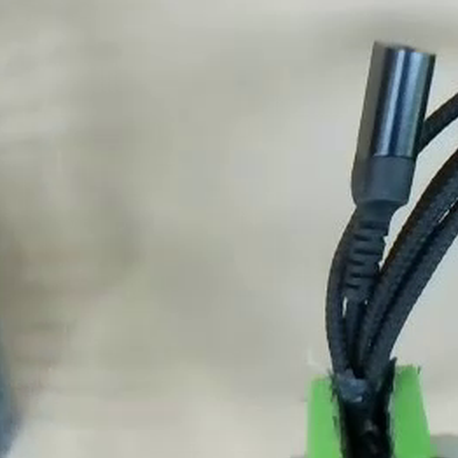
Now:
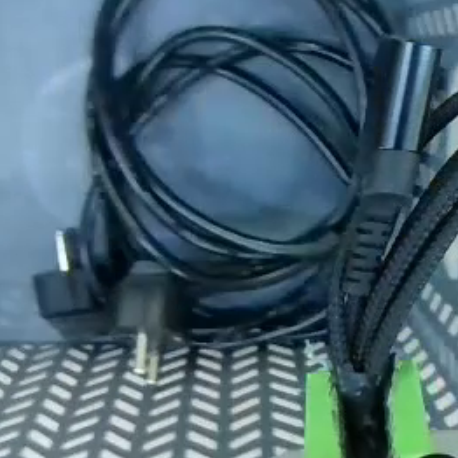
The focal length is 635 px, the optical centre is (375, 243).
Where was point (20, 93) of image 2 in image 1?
out of view
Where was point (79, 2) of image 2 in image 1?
out of view
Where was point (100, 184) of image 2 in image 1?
out of view
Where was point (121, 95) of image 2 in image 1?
out of view
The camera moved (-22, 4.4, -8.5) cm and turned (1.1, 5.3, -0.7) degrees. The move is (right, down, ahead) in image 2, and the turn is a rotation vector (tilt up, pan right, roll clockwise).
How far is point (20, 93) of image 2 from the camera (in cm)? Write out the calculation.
In image 1: out of view, so can't triangulate
Depth ≈ 27.0 cm
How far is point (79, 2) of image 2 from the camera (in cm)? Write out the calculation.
In image 1: out of view, so can't triangulate
Depth ≈ 26.3 cm
